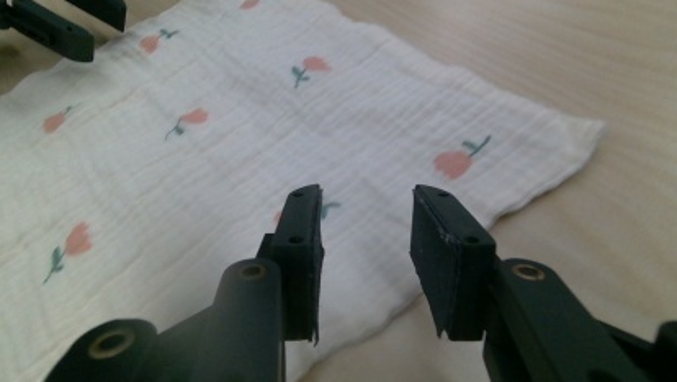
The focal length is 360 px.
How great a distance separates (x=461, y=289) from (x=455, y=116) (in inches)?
4.69

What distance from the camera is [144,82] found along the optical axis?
0.741 feet

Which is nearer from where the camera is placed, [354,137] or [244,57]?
[354,137]

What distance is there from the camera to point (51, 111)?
0.228 m

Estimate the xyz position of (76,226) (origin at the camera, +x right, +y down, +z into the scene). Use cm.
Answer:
(-13.1, 1.7, 17.5)

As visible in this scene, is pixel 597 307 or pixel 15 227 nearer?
pixel 597 307

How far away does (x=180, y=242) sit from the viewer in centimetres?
16.0

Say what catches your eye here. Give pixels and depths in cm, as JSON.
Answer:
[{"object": "cloth", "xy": [237, 160], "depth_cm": 17.8}]

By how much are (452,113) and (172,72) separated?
0.568 ft

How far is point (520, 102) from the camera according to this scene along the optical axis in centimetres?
17.0

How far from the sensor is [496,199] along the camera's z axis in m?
0.146

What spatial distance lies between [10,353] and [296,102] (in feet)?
0.554

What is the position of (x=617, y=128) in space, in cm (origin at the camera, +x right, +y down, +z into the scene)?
(12.2, -2.8, 15.5)

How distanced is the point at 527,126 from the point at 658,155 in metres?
0.050

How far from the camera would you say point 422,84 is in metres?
0.187

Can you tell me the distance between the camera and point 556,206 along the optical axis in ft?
0.461

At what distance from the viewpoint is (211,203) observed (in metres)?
0.168
